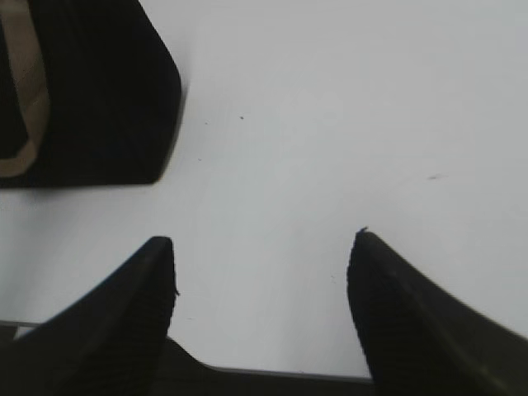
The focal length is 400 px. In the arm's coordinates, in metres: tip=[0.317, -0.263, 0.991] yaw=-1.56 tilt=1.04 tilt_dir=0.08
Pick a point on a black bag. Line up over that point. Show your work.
Black bag: at (99, 91)
Spot straight below the gripper: (293, 387)
Error right in the image: about -0.144 m
Error up in the image: about 0.211 m
Image right, in the arm's axes = (cos(yaw), sin(yaw)) = (cos(-1.56), sin(-1.56)) = (0.011, -1.000)
Image up, in the arm's axes = (-sin(yaw), cos(yaw)) = (1.000, 0.011)
Move = error right * image right + error up * image up = -0.144 * (0.011, -1.000) + 0.211 * (1.000, 0.011) = (0.209, 0.146) m
New position = tip + move = (0.317, -0.263) + (0.209, 0.146) = (0.526, -0.117) m
Length of the move = sqrt(0.209^2 + 0.146^2) = 0.255 m
Lined up already (within 0.02 m)? 0.255 >= 0.02, so no
